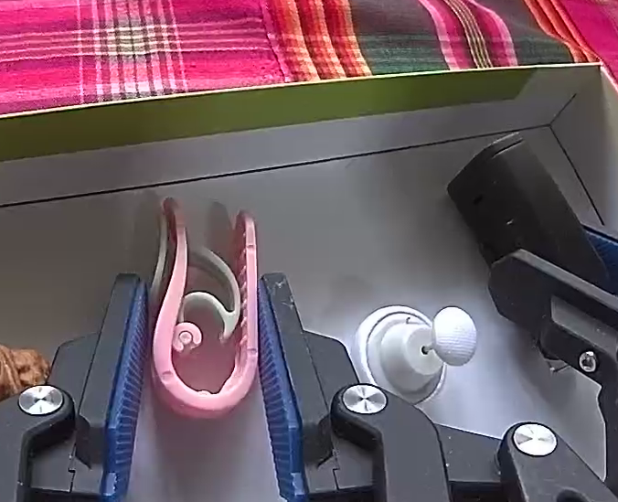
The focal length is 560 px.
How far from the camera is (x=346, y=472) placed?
0.253ft

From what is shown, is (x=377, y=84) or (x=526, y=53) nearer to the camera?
(x=377, y=84)

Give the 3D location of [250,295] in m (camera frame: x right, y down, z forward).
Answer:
(-0.012, 0.009, 0.118)

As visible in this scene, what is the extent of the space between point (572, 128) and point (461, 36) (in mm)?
58

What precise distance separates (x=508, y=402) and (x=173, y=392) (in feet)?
0.306

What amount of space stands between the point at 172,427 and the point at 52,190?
0.063 m

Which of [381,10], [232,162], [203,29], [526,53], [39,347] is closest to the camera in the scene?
[39,347]

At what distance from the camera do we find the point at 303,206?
6.00 inches

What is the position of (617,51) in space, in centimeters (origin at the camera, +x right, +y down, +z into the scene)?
(16.8, -9.4, 25.4)

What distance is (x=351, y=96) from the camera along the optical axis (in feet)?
0.443

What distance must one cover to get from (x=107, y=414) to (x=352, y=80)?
0.092 metres

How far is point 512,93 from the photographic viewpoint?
6.51 inches

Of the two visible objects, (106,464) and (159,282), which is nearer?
(106,464)

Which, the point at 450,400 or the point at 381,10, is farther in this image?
the point at 381,10

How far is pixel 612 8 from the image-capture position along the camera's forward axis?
27.8 cm

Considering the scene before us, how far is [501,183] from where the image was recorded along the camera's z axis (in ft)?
0.479

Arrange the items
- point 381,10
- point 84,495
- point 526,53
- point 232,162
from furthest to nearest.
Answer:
point 526,53, point 381,10, point 232,162, point 84,495

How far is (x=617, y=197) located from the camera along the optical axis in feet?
0.586

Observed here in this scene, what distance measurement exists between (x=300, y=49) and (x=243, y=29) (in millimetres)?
20

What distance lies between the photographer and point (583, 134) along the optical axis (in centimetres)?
18.6

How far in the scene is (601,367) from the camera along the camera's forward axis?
0.113m

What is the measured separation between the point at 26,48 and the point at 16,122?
0.213 ft

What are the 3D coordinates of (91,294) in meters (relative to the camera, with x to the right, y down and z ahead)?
(-0.050, 0.011, 0.125)
